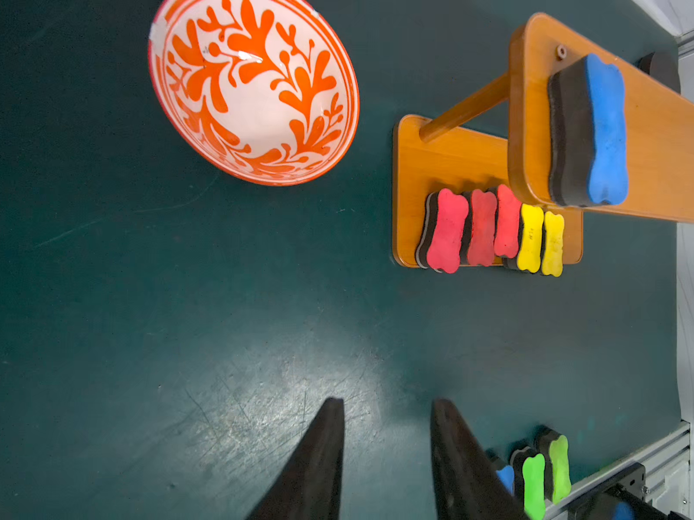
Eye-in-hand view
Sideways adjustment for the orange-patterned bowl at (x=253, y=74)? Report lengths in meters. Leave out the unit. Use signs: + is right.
-0.095
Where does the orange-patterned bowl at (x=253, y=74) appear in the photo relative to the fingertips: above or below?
above
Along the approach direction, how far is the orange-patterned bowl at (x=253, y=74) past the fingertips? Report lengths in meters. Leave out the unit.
0.174
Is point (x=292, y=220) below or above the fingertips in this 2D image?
above
